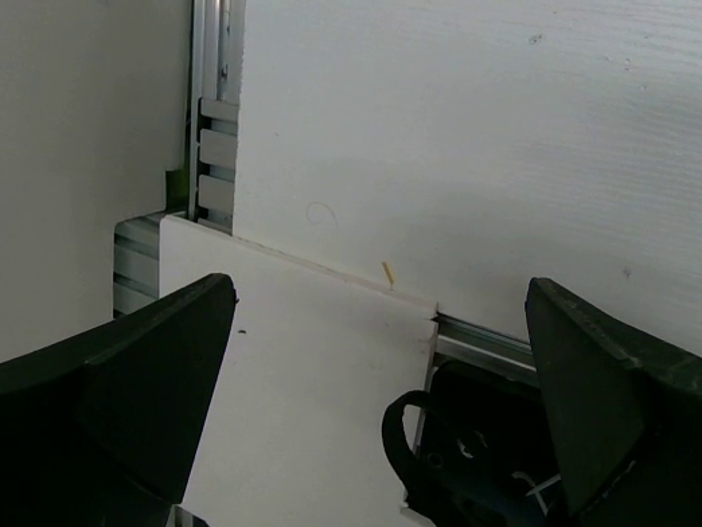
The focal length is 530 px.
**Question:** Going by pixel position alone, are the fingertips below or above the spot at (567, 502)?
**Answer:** In the picture, the fingertips are above the spot at (567, 502).

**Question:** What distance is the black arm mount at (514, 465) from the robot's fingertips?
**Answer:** Distance is 6 inches.

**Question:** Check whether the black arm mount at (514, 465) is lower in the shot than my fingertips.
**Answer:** Yes.

